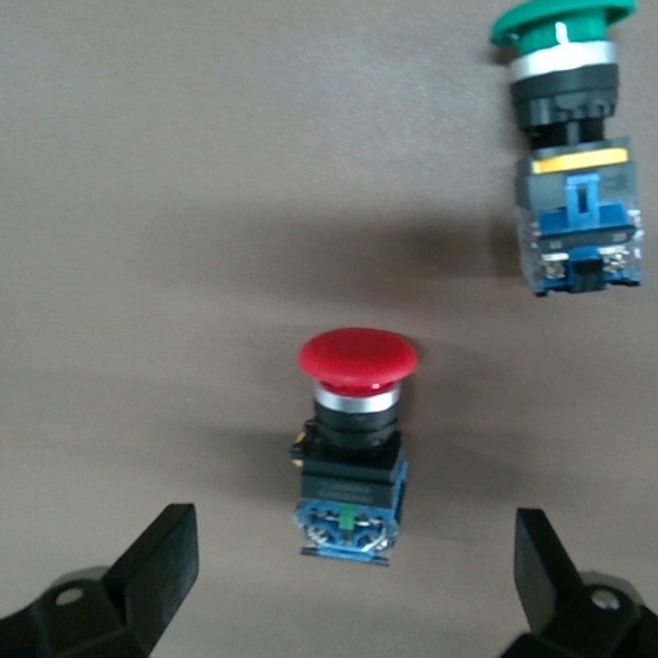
If a robot misplaced the red cap at <357, 363> onto the green-capped button at <578, 14>'s location, which direction in the image fixes it, left or right?
A: right
B: left
=> B
If a text caption were centered exactly between the green-capped button at <578, 14> and the red cap at <357, 363>, on which side of the caption would the green-capped button at <578, 14> be: right or left?
A: left
B: right
=> B
